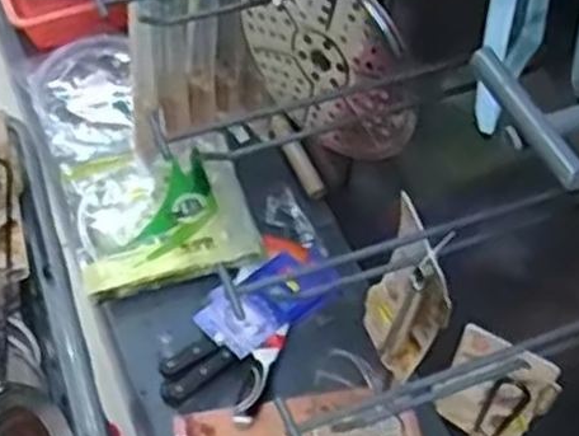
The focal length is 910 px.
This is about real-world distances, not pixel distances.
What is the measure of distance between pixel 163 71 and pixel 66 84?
59.2 centimetres

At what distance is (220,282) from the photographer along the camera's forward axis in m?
1.453

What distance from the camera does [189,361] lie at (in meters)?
1.344

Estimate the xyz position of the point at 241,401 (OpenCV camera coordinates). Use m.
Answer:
(-0.071, 0.272, 1.350)

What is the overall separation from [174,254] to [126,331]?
0.144 metres

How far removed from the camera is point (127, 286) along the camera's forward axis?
1422mm

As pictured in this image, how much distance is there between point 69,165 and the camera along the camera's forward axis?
1.597 m

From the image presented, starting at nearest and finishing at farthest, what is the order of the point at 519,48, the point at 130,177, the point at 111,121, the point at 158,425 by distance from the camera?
the point at 519,48, the point at 158,425, the point at 130,177, the point at 111,121

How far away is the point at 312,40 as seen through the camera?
0.894m

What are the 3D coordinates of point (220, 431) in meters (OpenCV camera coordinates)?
(-0.100, 0.308, 1.306)

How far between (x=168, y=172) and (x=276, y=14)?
65.4 centimetres

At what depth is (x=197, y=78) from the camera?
1205mm

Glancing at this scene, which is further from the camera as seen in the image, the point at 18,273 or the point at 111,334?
the point at 111,334

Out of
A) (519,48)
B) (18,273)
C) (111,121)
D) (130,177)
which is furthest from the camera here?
(111,121)

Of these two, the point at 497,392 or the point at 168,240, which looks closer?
the point at 497,392

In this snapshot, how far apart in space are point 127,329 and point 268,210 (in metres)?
0.320

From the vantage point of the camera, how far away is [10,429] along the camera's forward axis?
0.835 m

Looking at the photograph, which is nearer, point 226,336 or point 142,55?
point 142,55

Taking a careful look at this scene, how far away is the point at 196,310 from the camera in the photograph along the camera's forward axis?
4.650 ft

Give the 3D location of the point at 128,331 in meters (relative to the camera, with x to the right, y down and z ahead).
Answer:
(-0.254, 0.179, 1.439)

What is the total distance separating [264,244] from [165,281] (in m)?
0.211

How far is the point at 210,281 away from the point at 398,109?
647 mm

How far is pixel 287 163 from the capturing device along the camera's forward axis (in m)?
1.560
